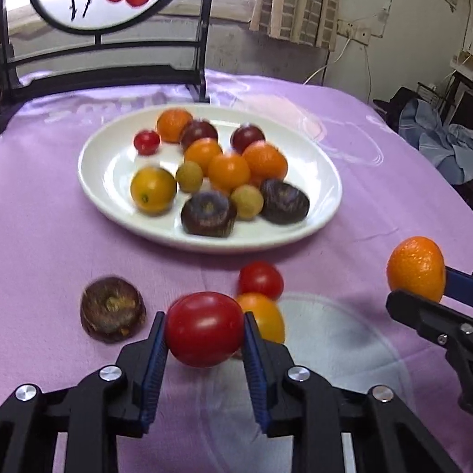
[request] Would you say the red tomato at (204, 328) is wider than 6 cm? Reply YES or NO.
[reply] NO
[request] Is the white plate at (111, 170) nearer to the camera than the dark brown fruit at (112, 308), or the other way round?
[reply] Going with the dark brown fruit.
